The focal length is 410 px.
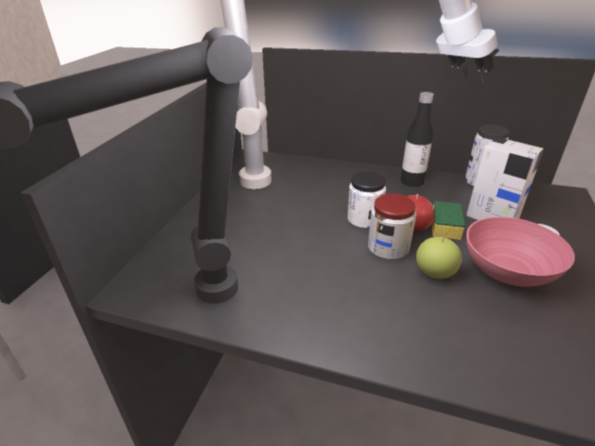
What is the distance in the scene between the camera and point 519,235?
838 millimetres

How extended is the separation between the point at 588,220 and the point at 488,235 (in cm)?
28.1

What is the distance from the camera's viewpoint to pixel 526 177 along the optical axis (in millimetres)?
835

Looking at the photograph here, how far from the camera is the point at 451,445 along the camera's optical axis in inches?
46.12

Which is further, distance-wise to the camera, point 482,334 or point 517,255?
point 517,255

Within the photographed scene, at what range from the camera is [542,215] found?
96.1cm

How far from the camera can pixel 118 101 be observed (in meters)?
0.497

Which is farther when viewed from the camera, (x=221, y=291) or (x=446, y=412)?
(x=221, y=291)

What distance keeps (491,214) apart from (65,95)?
840 millimetres

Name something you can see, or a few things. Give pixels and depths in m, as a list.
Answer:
- bottle [418, 144]: 1.011 m
- jar [363, 197]: 0.874 m
- bowl [518, 251]: 0.834 m

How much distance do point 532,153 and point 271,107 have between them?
35.84 inches

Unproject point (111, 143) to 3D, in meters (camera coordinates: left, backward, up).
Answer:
(0.342, -0.736, 0.146)

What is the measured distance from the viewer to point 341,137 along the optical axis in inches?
58.03

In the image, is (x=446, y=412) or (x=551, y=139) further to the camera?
(x=551, y=139)

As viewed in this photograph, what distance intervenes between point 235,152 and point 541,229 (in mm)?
831

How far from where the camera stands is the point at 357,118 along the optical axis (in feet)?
4.659

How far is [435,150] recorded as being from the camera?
1403 millimetres

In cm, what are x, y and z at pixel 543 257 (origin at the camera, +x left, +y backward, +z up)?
(-46.8, -80.2, -6.7)
